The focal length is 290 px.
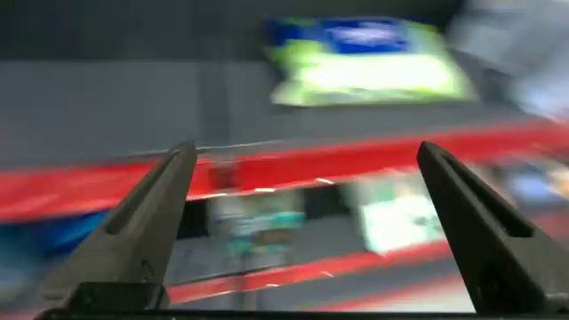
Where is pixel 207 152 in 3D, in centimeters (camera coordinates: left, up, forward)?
(6.7, 0.6, 26.2)

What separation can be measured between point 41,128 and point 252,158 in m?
0.19

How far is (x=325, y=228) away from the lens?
663 millimetres

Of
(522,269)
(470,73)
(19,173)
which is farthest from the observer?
(470,73)

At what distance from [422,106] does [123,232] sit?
1.060 ft

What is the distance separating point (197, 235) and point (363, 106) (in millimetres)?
463

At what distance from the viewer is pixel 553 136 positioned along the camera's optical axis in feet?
1.10

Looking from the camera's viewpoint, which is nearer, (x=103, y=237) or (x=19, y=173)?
(x=103, y=237)

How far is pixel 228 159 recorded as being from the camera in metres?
0.27

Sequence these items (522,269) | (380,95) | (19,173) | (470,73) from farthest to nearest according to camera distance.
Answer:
1. (470,73)
2. (380,95)
3. (19,173)
4. (522,269)

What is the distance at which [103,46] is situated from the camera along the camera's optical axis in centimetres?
32.7

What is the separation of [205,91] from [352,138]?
15.9 centimetres

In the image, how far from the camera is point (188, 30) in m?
0.36

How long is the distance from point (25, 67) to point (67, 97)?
66 mm

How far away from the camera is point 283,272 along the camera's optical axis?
0.60m

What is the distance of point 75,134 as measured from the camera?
10.05 inches

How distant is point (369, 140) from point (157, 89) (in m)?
0.22

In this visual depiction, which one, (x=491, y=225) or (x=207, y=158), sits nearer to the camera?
(x=491, y=225)

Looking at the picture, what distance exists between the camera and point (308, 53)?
0.916 ft

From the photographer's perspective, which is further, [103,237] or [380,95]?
[380,95]

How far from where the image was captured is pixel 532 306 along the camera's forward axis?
0.209 feet

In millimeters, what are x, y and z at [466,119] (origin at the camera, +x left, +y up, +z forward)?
(-201, 43, 315)

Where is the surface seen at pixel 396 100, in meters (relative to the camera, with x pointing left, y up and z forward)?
(-0.124, 0.064, 0.312)
